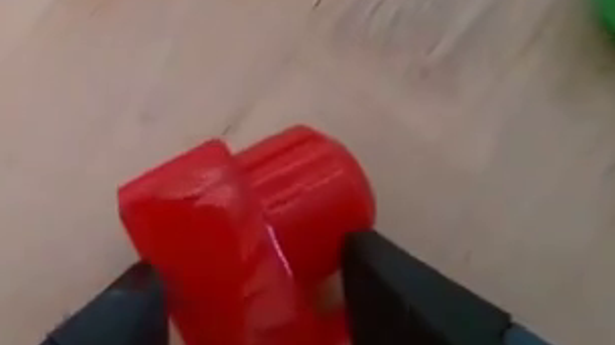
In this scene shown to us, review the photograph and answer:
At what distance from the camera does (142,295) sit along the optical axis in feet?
0.271

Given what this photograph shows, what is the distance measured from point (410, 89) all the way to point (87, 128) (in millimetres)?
47

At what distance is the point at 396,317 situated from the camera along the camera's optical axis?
8.1 centimetres

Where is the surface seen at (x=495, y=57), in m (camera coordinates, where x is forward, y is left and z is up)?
(0.100, -0.026, 0.016)

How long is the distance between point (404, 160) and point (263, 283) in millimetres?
27

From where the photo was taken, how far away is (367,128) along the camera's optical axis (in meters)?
0.098

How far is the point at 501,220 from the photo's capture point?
3.93 inches

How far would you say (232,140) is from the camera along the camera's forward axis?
0.312 ft

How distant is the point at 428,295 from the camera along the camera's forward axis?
0.081 metres

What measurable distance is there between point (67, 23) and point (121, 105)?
1.5 centimetres

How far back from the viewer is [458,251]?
9.9cm

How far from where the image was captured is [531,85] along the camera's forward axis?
10.1 centimetres

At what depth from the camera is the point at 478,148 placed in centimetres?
10.0

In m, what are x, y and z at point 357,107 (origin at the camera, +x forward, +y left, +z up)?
(0.098, -0.007, 0.009)

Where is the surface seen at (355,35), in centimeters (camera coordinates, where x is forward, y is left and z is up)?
(9.8, -0.6, 2.0)

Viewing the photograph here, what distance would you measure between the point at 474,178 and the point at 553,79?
0.018 metres

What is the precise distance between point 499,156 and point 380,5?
1.09 inches
